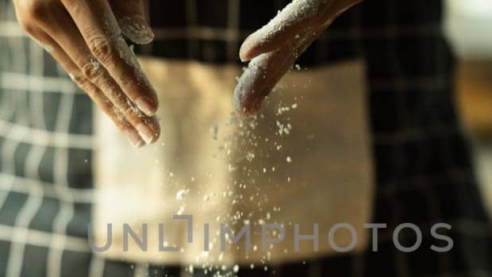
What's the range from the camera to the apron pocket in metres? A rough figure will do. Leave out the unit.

1.5

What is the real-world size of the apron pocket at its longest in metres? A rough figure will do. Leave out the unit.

0.2

